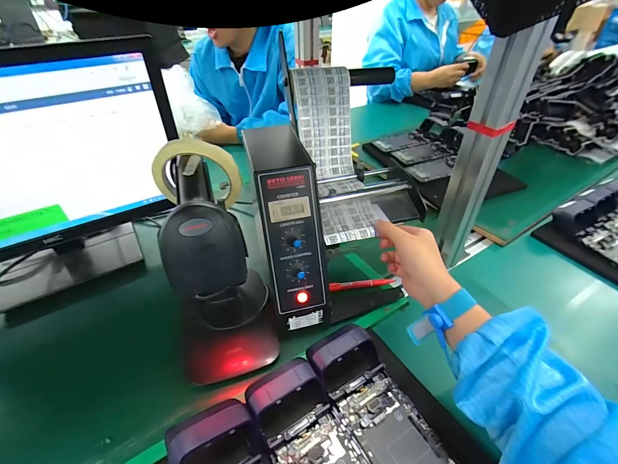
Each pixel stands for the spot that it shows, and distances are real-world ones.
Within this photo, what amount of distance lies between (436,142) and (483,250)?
0.396m

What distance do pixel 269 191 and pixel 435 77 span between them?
113.7 centimetres

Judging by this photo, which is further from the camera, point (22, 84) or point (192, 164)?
point (22, 84)

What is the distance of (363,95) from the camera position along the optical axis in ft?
5.195

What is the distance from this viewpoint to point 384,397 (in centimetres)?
36.6

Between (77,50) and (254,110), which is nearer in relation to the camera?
(77,50)

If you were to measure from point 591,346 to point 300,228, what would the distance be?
0.566m

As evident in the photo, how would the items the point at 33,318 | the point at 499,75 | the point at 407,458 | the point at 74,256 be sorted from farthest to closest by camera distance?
the point at 74,256, the point at 33,318, the point at 499,75, the point at 407,458

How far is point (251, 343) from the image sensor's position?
0.417 meters

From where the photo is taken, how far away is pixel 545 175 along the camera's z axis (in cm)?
88.6

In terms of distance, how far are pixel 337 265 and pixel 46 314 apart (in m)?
0.493

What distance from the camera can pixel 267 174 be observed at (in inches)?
13.90

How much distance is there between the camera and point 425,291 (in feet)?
1.123

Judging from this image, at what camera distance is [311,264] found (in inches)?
15.35

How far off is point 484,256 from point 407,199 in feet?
0.861

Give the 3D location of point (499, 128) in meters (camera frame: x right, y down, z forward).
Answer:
(0.233, -0.127, 0.382)

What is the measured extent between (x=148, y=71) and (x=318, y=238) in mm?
317

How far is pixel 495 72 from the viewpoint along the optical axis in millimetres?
360

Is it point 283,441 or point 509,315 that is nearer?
point 509,315

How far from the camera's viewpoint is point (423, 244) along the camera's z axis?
0.358 m

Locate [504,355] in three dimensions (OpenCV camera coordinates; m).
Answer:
(0.182, 0.114, 0.290)

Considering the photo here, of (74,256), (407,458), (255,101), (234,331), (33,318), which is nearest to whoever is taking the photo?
(407,458)

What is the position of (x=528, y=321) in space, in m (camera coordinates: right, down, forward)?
(0.207, 0.084, 0.295)
